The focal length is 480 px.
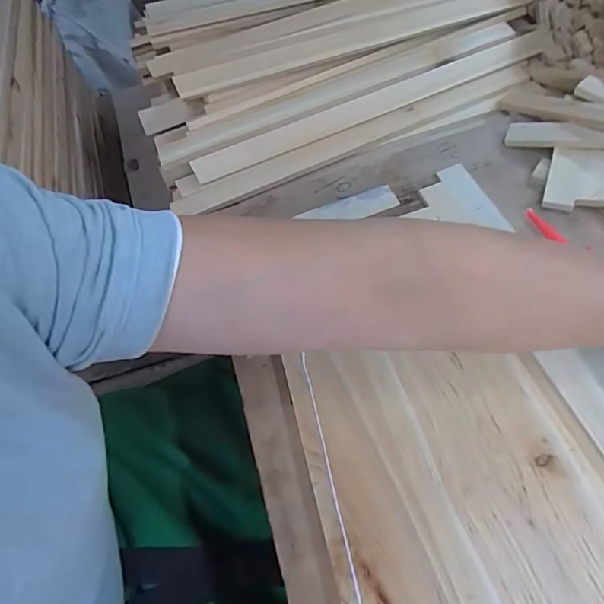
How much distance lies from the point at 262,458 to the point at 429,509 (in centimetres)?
13.2

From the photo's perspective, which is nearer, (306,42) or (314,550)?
(314,550)

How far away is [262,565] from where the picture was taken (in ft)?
1.524

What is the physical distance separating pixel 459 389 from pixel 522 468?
6.8 centimetres

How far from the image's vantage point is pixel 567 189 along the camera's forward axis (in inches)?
16.97

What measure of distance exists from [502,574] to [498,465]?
6.6cm

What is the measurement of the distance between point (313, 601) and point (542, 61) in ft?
2.008

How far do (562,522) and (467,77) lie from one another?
472 mm

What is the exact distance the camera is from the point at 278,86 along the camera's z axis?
21.04 inches

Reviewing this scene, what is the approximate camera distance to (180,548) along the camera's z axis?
42.1cm

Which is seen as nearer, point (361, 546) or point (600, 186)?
point (361, 546)

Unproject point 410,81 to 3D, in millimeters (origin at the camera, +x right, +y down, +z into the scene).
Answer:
(130, -264, 536)

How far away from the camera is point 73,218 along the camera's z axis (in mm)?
209

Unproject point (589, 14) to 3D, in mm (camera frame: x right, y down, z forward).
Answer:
(334, -334, 497)

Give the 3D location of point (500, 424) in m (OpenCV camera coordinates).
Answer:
(0.150, 0.090, 0.362)

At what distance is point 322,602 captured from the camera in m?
0.344

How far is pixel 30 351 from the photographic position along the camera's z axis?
21.0 centimetres

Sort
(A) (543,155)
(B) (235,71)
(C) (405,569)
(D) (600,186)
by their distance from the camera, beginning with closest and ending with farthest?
(C) (405,569)
(D) (600,186)
(A) (543,155)
(B) (235,71)

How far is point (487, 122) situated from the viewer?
1.712 ft

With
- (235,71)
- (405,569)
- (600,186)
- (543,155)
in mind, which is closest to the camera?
(405,569)

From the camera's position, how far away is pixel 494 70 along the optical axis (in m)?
0.543

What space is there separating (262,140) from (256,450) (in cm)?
32.4

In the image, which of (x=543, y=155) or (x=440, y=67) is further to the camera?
(x=440, y=67)
